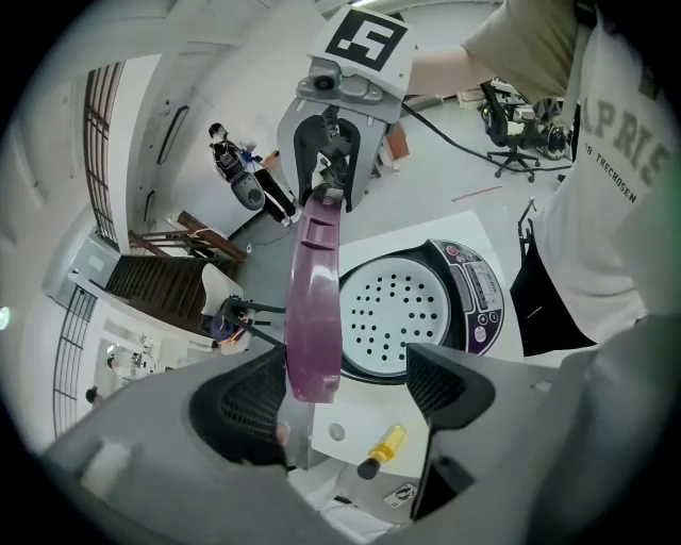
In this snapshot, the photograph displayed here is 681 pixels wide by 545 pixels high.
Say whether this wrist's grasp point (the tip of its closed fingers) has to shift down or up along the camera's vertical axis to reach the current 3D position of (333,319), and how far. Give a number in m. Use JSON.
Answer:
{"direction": "up", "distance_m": 0.024}

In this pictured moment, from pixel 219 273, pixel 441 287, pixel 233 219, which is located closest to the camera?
pixel 441 287

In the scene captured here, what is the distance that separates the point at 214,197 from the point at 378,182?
321.4 centimetres

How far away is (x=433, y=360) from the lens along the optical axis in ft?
0.20

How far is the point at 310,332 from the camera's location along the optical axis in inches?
3.23

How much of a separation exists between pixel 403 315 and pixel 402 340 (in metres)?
0.05

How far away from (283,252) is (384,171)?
189.1 cm

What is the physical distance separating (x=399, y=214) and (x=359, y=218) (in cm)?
51.4

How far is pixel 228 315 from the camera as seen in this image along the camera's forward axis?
0.75 metres

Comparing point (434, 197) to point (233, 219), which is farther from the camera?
point (233, 219)

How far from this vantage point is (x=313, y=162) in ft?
0.56

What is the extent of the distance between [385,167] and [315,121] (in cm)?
258.7

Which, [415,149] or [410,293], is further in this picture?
[415,149]

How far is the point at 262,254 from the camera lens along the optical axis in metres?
2.35

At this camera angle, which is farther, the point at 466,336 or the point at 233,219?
the point at 233,219

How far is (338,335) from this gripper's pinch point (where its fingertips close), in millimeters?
30

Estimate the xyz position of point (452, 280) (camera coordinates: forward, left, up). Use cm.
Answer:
(23.2, -17.9, -2.2)

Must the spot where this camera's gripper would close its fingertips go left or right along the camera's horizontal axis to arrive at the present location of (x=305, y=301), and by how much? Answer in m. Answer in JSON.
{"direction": "left", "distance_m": 0.028}

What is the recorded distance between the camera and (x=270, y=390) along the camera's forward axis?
60 millimetres

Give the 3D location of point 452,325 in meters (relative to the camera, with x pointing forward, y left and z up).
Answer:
(0.217, -0.173, -0.092)

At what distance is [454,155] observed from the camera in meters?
1.62

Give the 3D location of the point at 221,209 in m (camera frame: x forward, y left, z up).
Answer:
(2.909, 2.654, 1.273)

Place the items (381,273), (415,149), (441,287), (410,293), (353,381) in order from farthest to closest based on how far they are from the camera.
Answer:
(415,149) → (353,381) → (381,273) → (410,293) → (441,287)

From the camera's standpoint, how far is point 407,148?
206.0 centimetres

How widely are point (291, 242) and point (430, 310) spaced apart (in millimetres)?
2026

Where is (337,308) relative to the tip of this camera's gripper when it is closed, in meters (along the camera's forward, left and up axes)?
(-0.022, 0.011, 0.031)

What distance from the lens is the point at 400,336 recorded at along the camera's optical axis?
292 millimetres
